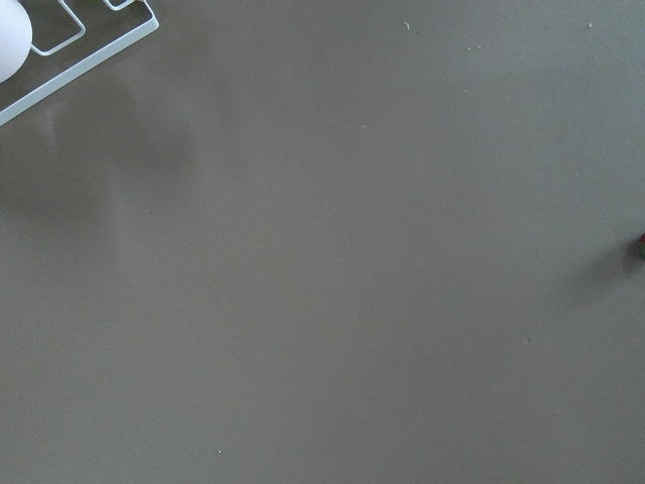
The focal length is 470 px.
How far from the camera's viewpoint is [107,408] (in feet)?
1.263

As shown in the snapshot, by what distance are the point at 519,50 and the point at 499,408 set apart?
0.324 m

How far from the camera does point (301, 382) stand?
395 millimetres

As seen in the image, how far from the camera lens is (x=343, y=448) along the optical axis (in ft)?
1.286

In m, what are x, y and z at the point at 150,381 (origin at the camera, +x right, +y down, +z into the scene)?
(-0.143, 0.114, 0.389)

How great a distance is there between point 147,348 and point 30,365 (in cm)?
9.6

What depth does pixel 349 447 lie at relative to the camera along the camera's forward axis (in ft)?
1.287

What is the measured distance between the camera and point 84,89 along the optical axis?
16.14 inches

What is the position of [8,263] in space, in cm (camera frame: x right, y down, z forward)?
(-26.4, 1.6, 39.2)

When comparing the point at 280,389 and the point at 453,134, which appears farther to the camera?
the point at 453,134

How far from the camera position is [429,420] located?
1.306 feet

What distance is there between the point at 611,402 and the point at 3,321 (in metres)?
0.522

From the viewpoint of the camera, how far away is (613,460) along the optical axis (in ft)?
1.321

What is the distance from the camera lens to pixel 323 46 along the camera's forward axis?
16.76 inches

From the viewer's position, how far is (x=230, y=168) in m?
0.410

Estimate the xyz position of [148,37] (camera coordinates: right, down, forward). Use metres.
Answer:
(-0.155, -0.185, 0.418)

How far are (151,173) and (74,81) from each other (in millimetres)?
108

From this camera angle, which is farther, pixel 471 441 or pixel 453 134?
pixel 453 134

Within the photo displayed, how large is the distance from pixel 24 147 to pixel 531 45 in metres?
0.464

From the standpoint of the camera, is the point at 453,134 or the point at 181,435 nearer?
the point at 181,435

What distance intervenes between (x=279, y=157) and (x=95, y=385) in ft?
0.806
